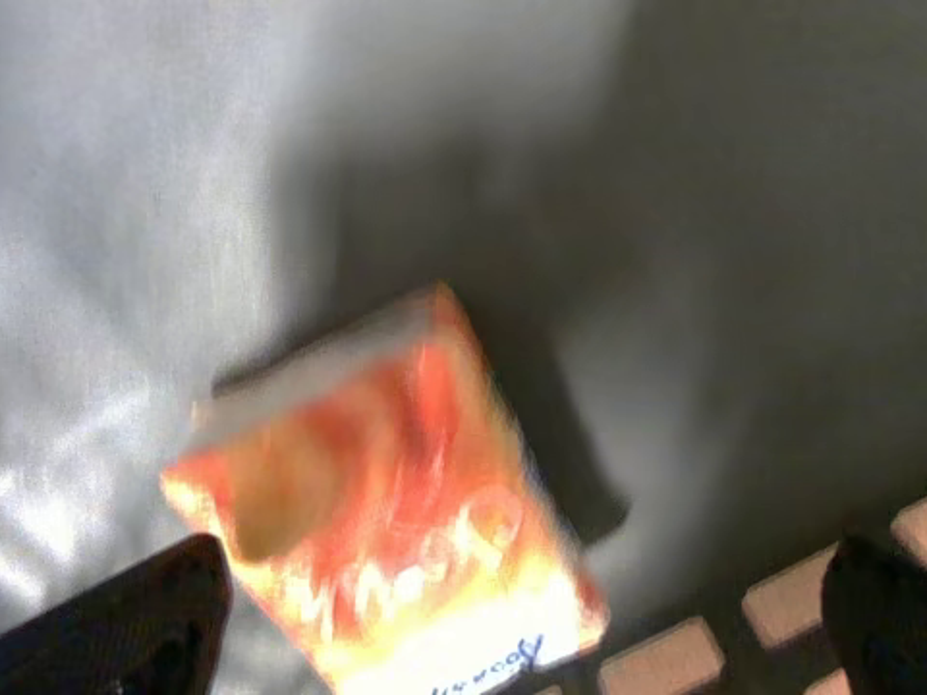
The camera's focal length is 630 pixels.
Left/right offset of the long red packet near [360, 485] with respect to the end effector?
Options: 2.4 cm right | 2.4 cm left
2.4 cm left
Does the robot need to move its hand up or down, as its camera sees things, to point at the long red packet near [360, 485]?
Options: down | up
up
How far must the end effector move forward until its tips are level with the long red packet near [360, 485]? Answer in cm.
0.6 cm
